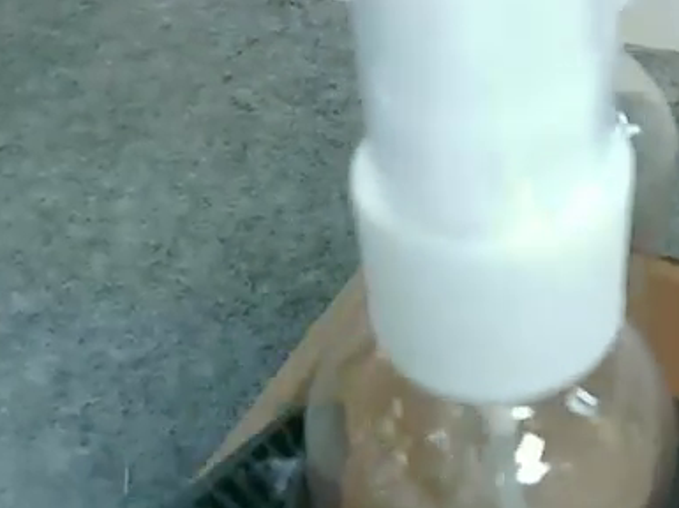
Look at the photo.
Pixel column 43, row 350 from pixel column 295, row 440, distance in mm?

122

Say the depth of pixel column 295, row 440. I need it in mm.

112

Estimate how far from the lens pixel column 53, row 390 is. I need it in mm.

204

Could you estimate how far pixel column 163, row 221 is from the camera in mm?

241

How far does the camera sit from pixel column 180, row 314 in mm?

215

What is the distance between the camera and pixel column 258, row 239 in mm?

231

